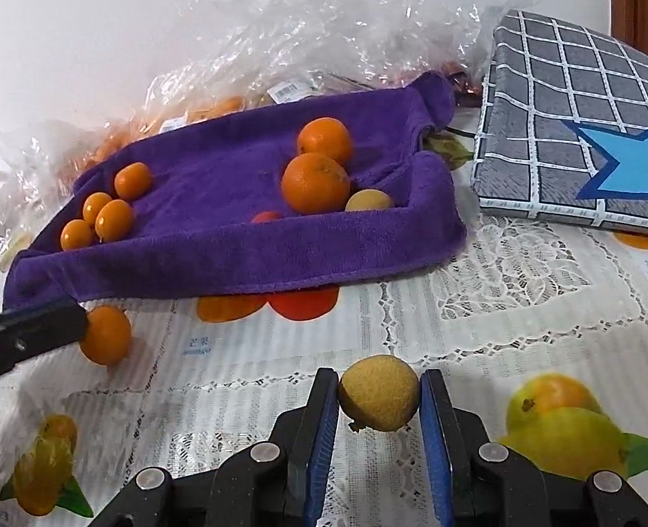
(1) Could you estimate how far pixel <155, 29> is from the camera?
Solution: The depth is 44.2 cm.
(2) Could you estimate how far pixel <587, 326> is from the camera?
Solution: The depth is 13.6 cm.
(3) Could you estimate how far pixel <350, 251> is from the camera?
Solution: The depth is 17.8 cm.
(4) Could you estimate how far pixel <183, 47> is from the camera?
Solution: The depth is 42.6 cm.
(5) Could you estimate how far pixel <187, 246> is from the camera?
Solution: The depth is 19.7 cm.
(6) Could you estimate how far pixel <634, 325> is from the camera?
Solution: The depth is 12.7 cm.
